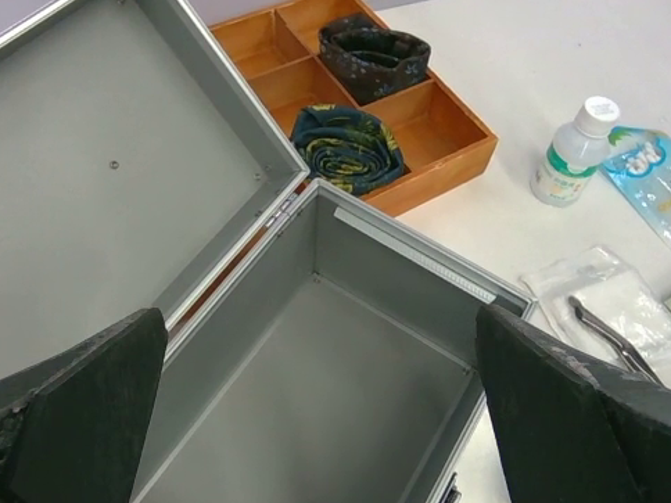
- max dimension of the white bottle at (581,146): 4.0 inches
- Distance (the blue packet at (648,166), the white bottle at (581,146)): 4.4 inches
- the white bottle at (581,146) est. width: 1.7 inches
